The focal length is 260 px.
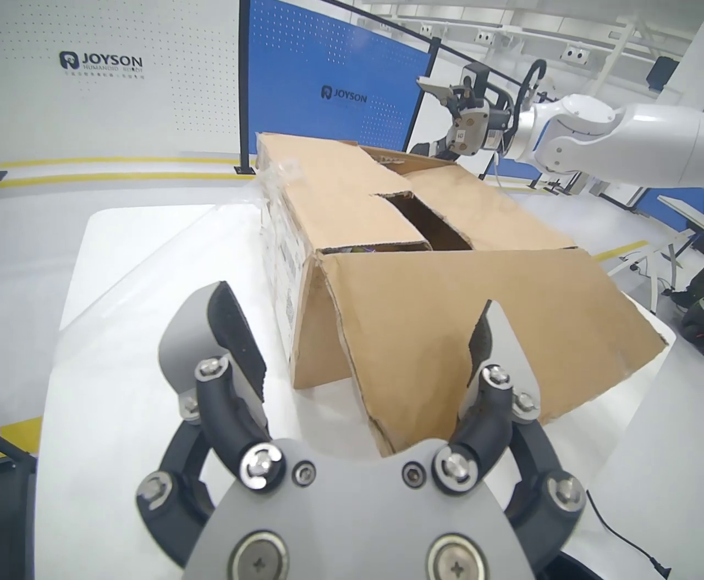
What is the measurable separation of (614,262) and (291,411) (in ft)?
10.986

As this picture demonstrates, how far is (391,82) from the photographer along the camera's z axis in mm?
2025

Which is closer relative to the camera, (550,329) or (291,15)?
(550,329)

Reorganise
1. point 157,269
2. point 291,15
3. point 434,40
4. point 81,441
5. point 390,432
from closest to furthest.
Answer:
point 390,432 → point 81,441 → point 157,269 → point 291,15 → point 434,40

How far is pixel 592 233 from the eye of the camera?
114.72 inches

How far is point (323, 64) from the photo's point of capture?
5.746 ft

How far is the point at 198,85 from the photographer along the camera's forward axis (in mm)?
1546

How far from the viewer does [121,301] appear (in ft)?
0.899

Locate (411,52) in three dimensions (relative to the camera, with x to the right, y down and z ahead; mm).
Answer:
(399, -1837, 1929)

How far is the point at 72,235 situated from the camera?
1.113 meters

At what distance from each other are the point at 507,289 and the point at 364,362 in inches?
4.87

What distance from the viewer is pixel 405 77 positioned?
2044 millimetres

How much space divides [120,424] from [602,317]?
39.7cm

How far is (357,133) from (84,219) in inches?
76.13

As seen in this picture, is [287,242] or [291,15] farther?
[291,15]

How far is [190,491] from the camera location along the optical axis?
7.0cm

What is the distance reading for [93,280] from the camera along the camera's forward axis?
283 millimetres

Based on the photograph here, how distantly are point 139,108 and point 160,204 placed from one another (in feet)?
2.187

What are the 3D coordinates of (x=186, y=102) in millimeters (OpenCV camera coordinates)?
(-1099, -1192, 1581)

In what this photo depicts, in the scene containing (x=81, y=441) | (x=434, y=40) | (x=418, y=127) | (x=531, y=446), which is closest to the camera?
(x=531, y=446)

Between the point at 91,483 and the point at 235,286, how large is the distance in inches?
8.73

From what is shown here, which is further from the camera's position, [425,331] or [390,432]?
[425,331]

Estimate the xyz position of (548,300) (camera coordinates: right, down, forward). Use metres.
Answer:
(0.143, 0.008, 0.195)
